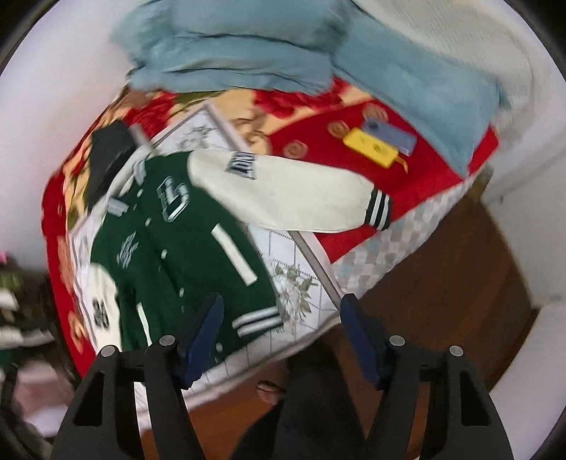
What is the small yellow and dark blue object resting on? It is resting on the red patterned cloth.
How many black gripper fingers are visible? There are two black gripper fingers.
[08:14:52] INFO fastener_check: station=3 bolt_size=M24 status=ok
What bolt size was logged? The logged bolt size was M24.
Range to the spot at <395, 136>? Approximately 505 mm
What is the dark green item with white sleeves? A jacket or sweatshirt
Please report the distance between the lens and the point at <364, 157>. Approximately 516 mm
